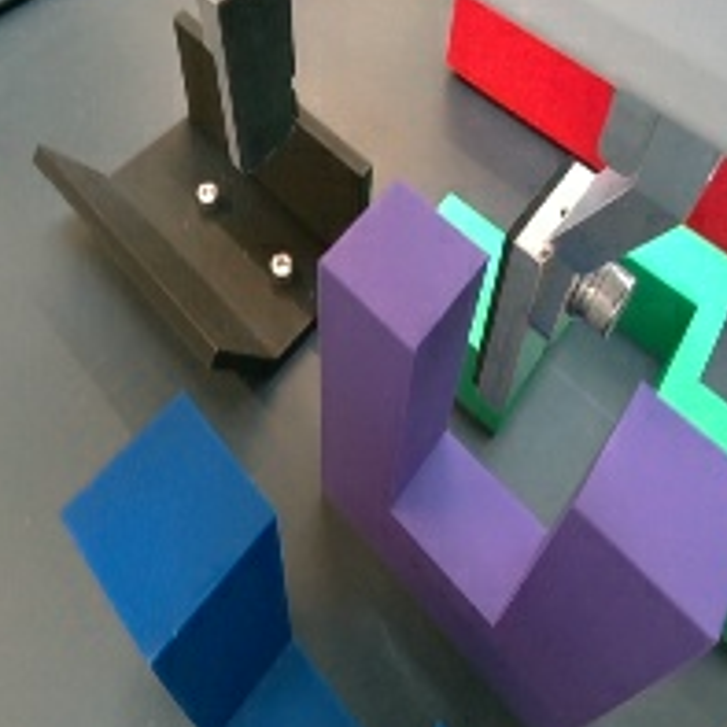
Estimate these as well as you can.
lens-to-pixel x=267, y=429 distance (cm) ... 23.1
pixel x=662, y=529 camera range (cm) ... 11.3
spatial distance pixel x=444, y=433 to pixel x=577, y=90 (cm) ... 17.0
